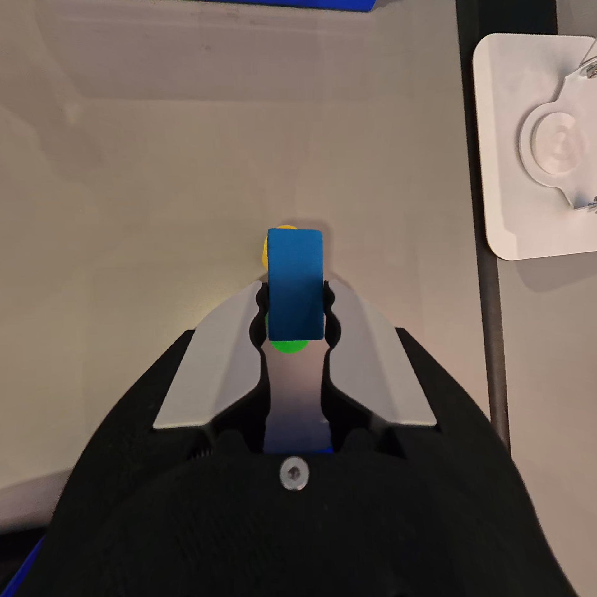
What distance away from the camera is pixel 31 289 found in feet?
0.654

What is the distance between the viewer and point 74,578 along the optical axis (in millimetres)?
38

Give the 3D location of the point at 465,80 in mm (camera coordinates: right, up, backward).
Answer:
(168, 220, -252)

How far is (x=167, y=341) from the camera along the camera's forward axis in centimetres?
21.6

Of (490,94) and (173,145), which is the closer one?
(173,145)

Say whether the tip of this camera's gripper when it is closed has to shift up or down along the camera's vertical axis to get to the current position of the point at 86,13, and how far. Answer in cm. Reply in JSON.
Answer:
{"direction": "up", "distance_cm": 22.1}

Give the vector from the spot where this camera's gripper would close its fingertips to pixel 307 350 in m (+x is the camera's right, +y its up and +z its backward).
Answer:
(0.010, -0.055, -0.090)

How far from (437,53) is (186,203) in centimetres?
28.3

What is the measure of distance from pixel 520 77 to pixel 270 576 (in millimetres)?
414

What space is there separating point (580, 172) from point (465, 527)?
0.389 metres

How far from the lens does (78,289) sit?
20.4 cm

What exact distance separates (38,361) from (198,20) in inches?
12.29

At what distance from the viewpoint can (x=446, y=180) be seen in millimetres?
251

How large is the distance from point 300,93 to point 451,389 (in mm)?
266

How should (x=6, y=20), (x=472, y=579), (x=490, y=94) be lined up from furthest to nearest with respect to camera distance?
(x=490, y=94) > (x=6, y=20) > (x=472, y=579)

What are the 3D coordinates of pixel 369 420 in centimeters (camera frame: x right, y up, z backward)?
(1.8, -3.2, -6.5)

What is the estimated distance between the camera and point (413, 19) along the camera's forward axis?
0.241m

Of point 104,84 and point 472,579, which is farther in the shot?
point 104,84

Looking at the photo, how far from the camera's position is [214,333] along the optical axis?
0.303ft

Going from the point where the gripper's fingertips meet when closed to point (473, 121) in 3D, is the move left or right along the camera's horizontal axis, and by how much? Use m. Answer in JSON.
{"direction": "right", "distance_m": 0.180}

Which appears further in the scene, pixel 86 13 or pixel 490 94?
pixel 490 94

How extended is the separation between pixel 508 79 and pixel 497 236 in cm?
15.7

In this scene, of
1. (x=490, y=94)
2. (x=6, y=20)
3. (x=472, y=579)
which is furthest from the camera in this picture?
(x=490, y=94)

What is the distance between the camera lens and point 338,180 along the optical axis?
0.770 feet

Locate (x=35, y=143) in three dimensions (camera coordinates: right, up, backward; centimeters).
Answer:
(-20.7, 12.2, -19.7)

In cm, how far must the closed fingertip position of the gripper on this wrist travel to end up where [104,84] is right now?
23.6

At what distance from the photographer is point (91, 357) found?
8.15 inches
